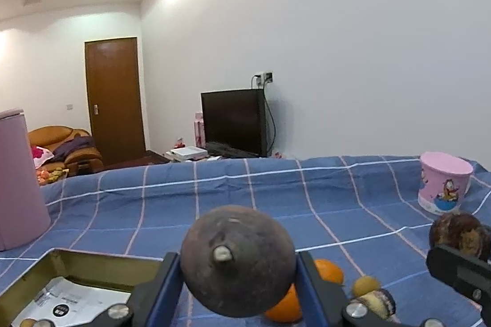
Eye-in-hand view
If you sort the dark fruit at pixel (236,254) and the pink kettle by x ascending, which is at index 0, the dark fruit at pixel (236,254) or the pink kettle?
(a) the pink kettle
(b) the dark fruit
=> (a) the pink kettle
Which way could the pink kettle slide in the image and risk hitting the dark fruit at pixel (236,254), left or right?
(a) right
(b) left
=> (a) right
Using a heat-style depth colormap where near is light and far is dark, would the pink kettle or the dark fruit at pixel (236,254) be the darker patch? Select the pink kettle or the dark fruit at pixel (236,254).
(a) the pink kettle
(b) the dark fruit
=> (a) the pink kettle
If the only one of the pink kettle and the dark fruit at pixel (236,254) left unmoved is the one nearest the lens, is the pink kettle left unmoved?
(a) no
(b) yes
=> (a) no
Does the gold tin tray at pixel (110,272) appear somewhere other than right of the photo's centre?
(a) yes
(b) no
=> (a) yes
